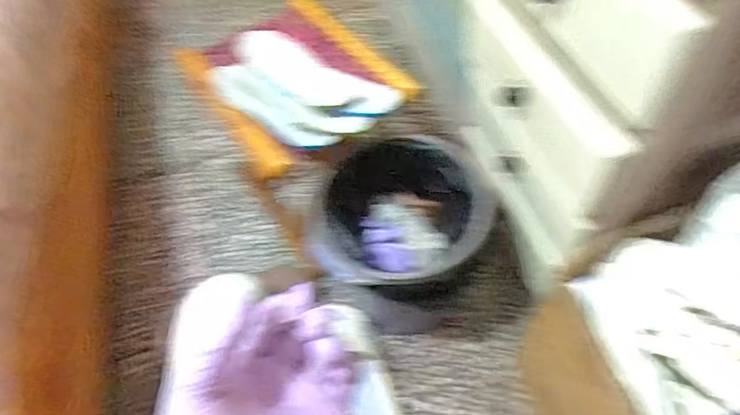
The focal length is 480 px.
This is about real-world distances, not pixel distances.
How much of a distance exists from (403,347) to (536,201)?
12.23 inches

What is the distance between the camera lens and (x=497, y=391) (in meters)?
0.719

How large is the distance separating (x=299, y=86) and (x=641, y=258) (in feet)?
1.569

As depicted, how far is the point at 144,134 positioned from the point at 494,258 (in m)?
0.807

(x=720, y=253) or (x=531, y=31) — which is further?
(x=531, y=31)

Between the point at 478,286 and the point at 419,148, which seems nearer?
the point at 419,148

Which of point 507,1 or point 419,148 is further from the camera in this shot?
point 419,148

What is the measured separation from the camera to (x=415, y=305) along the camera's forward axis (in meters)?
0.796

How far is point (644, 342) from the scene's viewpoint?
0.431 meters

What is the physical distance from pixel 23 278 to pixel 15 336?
0.291ft

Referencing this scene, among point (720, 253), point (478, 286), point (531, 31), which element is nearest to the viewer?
point (720, 253)

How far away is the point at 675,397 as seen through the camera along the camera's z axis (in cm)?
39.3

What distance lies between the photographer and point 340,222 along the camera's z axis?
0.737 meters

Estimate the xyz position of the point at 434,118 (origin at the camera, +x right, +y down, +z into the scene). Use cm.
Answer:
(14.4, -20.0, 106.5)

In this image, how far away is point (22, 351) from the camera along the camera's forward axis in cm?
59.9

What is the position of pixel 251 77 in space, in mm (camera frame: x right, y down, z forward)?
(-170, -187, 688)

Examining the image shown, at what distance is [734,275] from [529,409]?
395mm

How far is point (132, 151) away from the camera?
1035 mm

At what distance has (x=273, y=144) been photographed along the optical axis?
0.633 meters

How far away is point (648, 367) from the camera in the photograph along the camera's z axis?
1.398ft

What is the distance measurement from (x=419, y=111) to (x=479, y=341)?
55.0 cm

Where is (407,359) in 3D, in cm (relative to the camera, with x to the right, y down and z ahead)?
(6.0, 24.1, 75.7)

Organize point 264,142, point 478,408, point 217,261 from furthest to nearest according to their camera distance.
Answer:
point 217,261, point 478,408, point 264,142
